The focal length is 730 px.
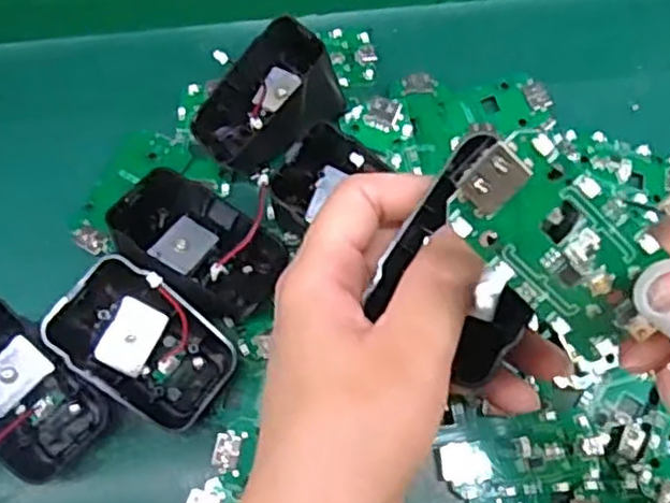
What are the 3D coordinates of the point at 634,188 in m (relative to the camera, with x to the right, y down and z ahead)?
(0.137, -0.029, 0.335)

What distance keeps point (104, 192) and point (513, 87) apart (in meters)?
0.200

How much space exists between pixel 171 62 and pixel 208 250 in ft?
0.351

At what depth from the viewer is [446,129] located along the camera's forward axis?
34.3cm

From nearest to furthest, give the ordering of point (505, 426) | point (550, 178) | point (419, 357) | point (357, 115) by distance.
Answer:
point (550, 178) → point (419, 357) → point (505, 426) → point (357, 115)

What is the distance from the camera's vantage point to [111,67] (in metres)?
0.362

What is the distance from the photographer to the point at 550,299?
0.174m

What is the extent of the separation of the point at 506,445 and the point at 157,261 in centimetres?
15.9

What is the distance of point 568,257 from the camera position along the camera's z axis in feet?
0.557

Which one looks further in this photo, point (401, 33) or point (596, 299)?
point (401, 33)

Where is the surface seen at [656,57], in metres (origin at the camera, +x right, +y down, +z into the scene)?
(0.158, -0.095, 0.358)

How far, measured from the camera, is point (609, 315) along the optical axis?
7.00 inches

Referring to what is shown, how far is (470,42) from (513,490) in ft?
0.691

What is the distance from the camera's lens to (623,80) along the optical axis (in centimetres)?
35.7

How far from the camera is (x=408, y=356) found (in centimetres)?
18.9

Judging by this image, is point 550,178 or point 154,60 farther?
point 154,60

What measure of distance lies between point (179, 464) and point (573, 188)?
209 millimetres

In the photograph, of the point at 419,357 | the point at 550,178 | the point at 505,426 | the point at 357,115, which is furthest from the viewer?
the point at 357,115

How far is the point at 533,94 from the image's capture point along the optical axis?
348 mm

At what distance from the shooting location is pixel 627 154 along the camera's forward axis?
1.119 feet

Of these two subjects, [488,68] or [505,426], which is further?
[488,68]

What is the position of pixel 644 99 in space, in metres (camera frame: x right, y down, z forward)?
(0.152, -0.074, 0.357)
